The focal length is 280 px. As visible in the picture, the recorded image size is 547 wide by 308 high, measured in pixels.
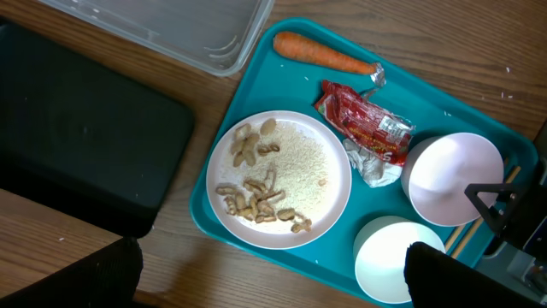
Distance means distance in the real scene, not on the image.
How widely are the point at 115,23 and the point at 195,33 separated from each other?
9.5cm

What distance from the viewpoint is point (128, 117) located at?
13.83 inches

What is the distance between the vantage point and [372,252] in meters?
0.395

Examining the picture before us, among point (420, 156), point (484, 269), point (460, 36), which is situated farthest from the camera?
point (484, 269)

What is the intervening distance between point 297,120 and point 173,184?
0.613ft

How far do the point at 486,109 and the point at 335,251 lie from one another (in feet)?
0.932

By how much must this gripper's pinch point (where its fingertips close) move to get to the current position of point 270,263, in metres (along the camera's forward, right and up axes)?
(0.310, -0.004, -0.125)

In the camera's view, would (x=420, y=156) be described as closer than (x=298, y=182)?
Yes

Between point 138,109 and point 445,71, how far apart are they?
399 millimetres

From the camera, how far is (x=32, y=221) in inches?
14.82

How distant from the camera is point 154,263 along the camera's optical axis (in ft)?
1.307

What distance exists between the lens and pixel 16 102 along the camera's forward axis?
0.343 metres

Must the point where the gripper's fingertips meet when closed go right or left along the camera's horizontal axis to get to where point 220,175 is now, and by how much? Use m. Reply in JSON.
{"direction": "left", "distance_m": 0.069}

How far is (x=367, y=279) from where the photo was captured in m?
0.391

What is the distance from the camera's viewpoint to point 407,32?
1.136ft

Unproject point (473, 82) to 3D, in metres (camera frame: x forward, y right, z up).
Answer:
(0.362, 0.263, 0.095)

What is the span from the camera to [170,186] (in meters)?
0.375

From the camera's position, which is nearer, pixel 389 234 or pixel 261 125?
pixel 261 125

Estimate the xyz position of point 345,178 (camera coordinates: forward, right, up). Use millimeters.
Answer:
(362, 93, -31)

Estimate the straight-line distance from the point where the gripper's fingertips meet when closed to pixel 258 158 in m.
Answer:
0.268

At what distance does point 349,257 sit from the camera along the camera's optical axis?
0.408m

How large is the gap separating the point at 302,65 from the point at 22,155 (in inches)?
14.92

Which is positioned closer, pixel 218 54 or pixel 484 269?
pixel 218 54

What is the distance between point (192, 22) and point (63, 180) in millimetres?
267

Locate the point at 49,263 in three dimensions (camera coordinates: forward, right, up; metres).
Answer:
(0.390, -0.319, -0.154)

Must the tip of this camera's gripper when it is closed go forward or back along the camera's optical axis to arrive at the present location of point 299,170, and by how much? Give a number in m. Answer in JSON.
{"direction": "forward", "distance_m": 0.271}

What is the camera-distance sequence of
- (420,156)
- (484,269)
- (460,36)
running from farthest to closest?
1. (484,269)
2. (460,36)
3. (420,156)
